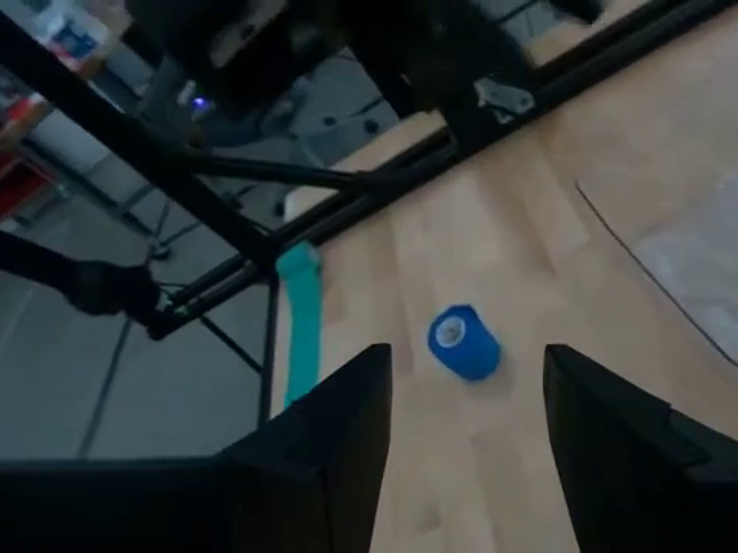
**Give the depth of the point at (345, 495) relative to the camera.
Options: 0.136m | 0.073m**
0.073m

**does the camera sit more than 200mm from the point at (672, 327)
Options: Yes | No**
Yes

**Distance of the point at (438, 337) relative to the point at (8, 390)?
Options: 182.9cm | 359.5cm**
359.5cm

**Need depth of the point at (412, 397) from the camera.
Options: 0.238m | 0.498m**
0.498m

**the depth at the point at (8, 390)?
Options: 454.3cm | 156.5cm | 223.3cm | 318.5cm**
318.5cm

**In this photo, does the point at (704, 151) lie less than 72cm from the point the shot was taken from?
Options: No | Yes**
Yes

